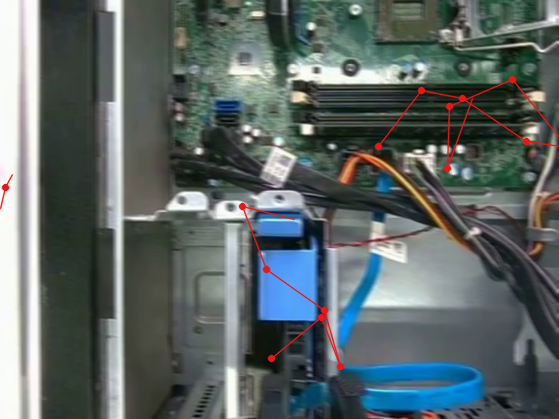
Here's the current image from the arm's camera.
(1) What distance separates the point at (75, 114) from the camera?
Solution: About 15.8 cm
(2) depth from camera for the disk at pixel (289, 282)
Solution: About 17.1 cm
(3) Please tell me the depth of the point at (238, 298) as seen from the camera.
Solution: About 17.4 cm
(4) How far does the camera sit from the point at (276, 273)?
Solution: About 17.1 cm
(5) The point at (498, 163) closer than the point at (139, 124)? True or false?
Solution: False
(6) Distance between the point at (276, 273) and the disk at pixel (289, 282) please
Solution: About 0.6 cm
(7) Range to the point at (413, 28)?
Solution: About 31.2 cm
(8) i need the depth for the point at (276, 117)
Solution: About 31.3 cm
